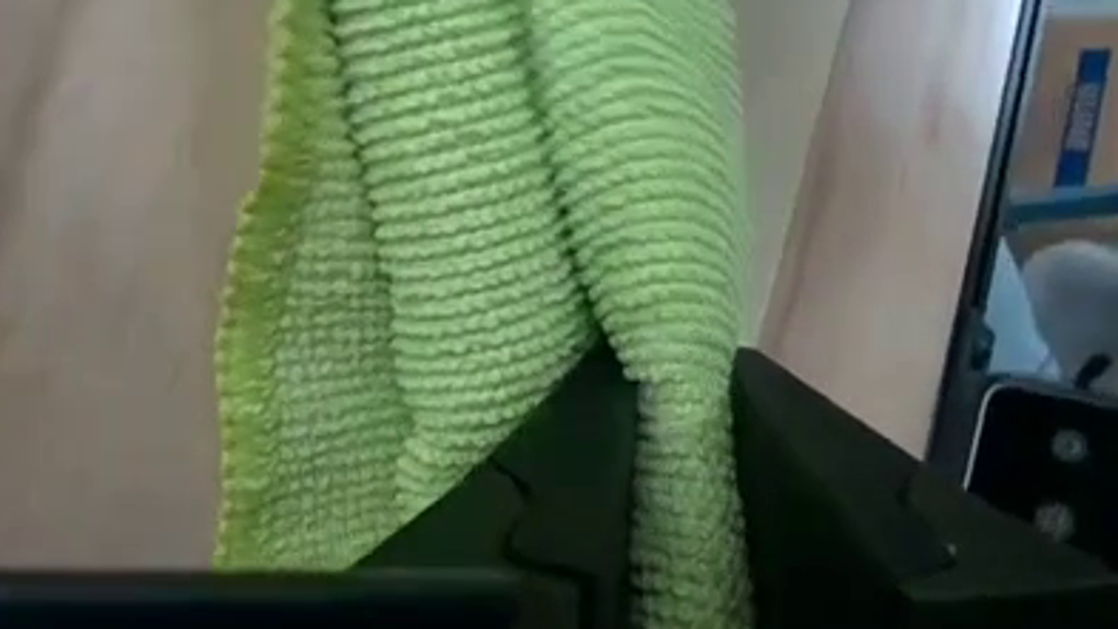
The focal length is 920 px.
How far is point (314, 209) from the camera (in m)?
0.090
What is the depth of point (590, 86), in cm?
9.3
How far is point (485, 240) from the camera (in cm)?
9.2
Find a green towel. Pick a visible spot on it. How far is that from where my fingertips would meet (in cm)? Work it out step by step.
Where the fingertips would meet: pixel (693, 395), depth ≈ 11.0 cm
Green towel: pixel (496, 220), depth ≈ 9.2 cm
Forward = object depth − fingertip depth = 9.2 − 11.0 = -1.8 cm
Right of the fingertips ≈ -2.1 cm
Down from the fingertips ≈ -2.0 cm
Distance = √(forward² + right² + down²) = √((-1.8)² + (-2.1)² + (-2.0)²) = 3.4 cm
